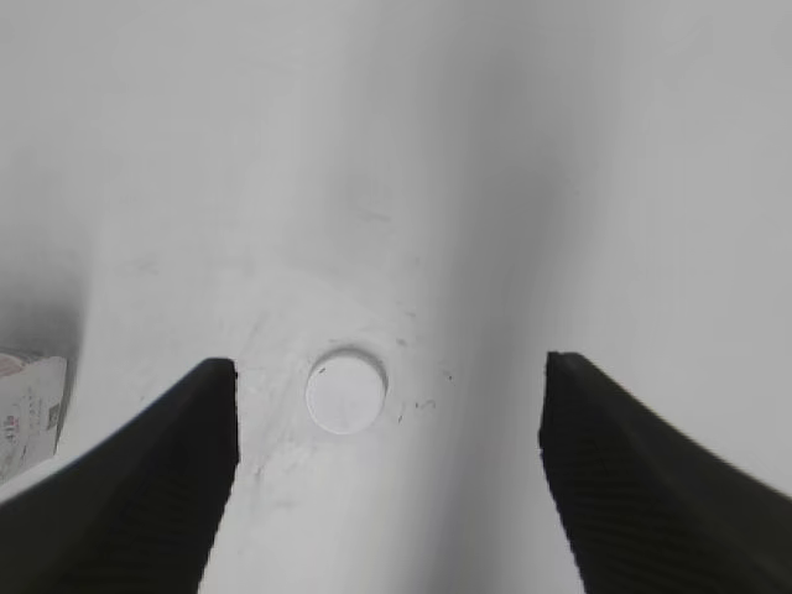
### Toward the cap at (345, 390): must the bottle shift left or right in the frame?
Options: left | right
right

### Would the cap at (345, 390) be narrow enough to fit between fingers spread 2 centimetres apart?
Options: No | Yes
No

